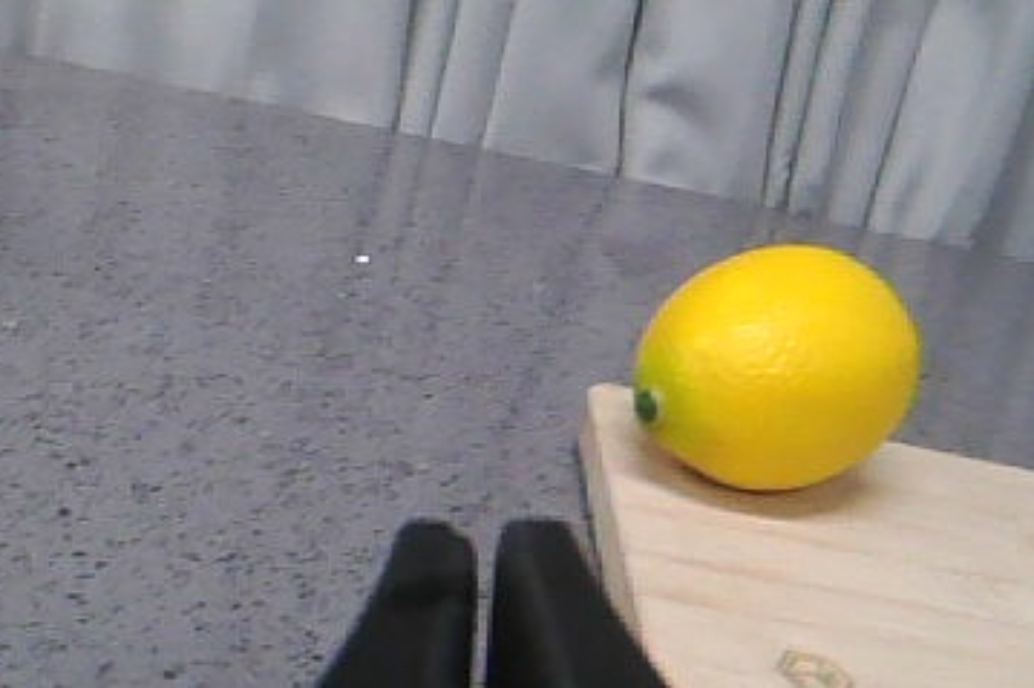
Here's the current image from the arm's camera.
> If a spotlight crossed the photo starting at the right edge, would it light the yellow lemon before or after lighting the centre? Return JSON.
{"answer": "before"}
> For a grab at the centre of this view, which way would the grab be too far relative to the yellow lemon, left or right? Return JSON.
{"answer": "left"}
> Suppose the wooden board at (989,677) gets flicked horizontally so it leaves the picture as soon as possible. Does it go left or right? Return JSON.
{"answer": "right"}
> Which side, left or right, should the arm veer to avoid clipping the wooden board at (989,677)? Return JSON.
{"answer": "left"}
